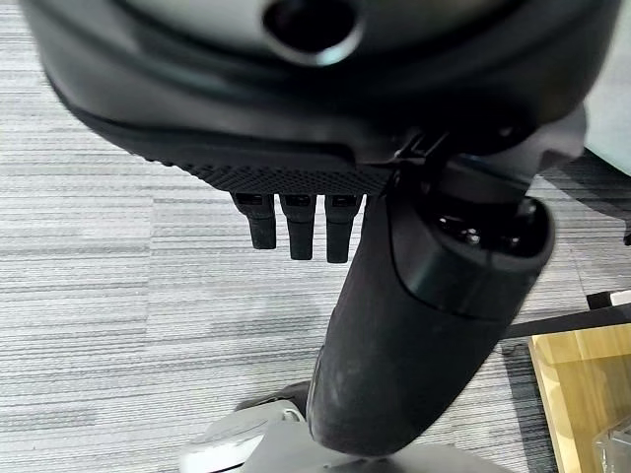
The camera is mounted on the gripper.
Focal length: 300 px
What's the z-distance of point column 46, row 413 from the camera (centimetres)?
47.8cm or so.
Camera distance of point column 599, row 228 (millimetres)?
Estimated at 733mm.
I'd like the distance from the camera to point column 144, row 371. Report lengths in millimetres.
The camera is 514mm from point column 144, row 371.
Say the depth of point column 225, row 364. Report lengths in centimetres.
I'd estimate 53.5cm.
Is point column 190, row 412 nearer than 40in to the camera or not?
yes
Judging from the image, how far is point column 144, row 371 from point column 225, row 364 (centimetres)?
I'd say 13.3cm.
